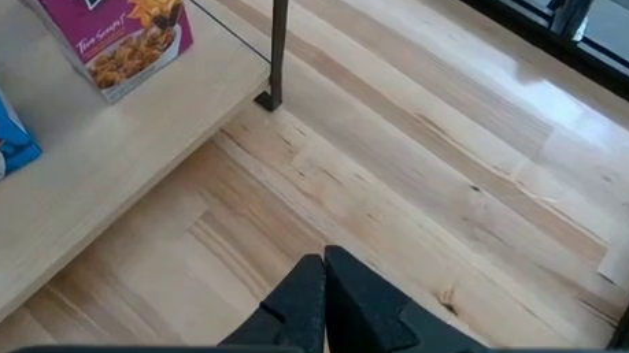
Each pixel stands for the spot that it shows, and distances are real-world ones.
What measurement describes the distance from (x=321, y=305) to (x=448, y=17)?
0.376 m

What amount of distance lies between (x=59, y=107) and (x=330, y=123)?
190 mm

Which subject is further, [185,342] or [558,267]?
[558,267]

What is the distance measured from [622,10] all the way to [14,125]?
47.3cm

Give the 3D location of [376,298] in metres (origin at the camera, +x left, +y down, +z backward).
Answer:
(-0.010, 0.021, -0.076)

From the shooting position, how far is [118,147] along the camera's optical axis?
10.66 inches

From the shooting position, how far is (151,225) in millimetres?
300

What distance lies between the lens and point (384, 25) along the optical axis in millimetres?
387

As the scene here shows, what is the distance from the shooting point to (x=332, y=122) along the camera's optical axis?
345 millimetres

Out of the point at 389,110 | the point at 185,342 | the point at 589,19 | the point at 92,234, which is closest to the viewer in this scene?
the point at 92,234

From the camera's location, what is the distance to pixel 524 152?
13.77 inches

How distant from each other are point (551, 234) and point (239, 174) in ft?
0.740

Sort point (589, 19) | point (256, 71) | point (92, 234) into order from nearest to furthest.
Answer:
point (92, 234) → point (256, 71) → point (589, 19)

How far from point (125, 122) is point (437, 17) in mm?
274

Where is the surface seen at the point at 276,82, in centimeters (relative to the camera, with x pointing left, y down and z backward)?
(2.7, -6.5, -31.3)

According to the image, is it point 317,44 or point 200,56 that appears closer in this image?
point 200,56

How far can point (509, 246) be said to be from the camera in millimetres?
319

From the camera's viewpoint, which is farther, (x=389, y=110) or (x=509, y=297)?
(x=389, y=110)

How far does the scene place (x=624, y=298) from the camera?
313mm

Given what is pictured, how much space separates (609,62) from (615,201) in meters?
0.115

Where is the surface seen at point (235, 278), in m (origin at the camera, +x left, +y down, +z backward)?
(0.053, 0.068, -0.292)

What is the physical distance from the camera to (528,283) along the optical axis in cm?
31.0

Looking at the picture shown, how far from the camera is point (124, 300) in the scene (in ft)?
0.913
